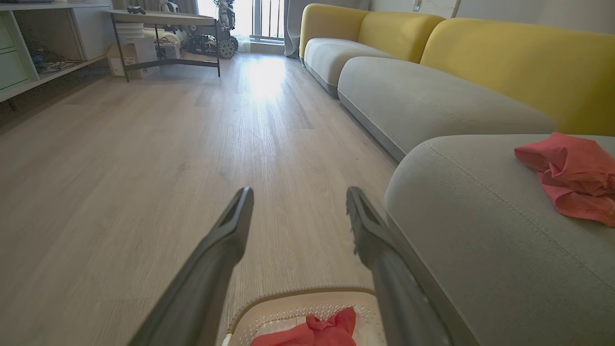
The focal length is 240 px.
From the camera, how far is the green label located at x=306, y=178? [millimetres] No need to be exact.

Not found

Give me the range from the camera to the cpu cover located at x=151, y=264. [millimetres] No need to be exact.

Not visible

